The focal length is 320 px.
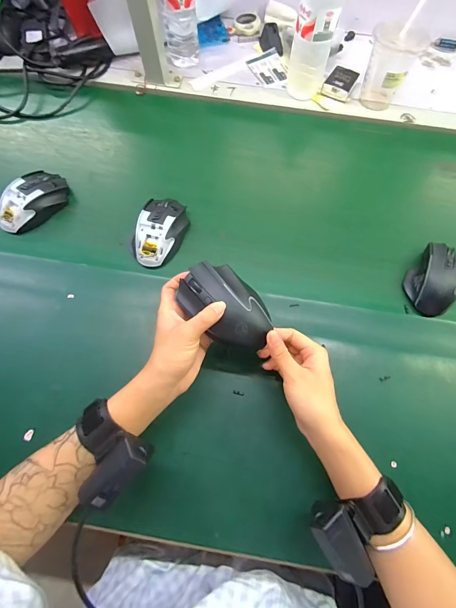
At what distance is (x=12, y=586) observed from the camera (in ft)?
0.971

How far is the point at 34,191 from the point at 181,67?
40.6 cm

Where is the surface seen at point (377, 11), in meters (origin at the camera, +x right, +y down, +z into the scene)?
(0.336, -0.659, 0.629)

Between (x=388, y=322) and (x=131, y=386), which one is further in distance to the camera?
(x=388, y=322)

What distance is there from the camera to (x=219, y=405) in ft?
1.359

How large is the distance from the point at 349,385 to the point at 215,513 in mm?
217

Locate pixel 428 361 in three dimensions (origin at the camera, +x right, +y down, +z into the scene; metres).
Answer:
(0.272, 0.075, 0.425)

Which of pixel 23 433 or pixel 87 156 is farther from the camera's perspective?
pixel 87 156

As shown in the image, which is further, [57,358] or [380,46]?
[380,46]

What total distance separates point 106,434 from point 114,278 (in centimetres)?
22.7

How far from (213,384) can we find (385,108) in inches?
24.42

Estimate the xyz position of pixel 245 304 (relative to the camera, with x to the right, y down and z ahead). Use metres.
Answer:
(0.020, -0.001, 0.349)

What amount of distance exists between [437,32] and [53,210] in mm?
890

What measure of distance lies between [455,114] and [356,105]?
19.5cm

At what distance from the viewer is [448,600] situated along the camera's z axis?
298 millimetres

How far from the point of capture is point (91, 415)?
1.122 ft

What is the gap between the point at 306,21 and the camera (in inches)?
18.35

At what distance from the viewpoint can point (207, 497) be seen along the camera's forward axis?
38.7 cm

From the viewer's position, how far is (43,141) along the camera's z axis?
580 millimetres

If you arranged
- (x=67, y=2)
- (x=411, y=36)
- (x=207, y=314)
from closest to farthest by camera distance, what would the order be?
(x=207, y=314) < (x=411, y=36) < (x=67, y=2)

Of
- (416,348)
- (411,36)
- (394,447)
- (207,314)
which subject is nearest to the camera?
(207,314)

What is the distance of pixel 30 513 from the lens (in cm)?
33.2

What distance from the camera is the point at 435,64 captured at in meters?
0.630
